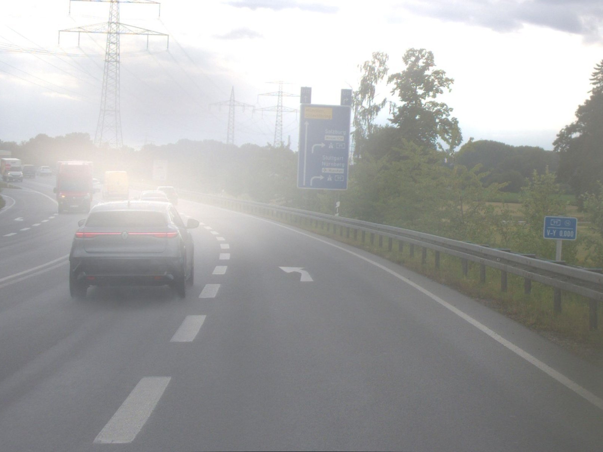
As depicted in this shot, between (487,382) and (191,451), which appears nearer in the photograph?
(191,451)

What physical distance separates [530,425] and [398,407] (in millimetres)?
1089

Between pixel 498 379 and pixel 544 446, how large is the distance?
3.11m

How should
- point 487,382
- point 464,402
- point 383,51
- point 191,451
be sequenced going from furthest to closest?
point 383,51 → point 487,382 → point 464,402 → point 191,451

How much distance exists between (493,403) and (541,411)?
55 centimetres

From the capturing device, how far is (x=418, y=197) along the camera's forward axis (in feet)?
214

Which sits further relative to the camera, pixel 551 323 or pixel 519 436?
pixel 551 323

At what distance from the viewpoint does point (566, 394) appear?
10234mm

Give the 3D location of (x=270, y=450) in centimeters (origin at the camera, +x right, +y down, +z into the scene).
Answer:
(-19, 137, 793)

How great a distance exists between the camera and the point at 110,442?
324 inches

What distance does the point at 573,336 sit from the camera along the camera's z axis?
1470 cm

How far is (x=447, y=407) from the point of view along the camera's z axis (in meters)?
9.58

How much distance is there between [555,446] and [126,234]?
1119 cm

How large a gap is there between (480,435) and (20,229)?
10965mm

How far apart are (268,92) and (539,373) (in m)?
59.4

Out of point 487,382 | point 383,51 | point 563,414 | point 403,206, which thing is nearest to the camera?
point 563,414

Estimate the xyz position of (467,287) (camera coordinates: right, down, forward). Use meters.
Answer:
(2.89, 1.07, 22.53)

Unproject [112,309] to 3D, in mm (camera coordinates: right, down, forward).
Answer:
(-2671, 1182, 18278)

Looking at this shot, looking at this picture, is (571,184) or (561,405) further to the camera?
(571,184)

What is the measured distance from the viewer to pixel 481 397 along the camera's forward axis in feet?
33.6

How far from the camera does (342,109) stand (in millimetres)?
70585

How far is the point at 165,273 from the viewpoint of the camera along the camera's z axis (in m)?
18.5

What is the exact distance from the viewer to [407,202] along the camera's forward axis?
2629 inches
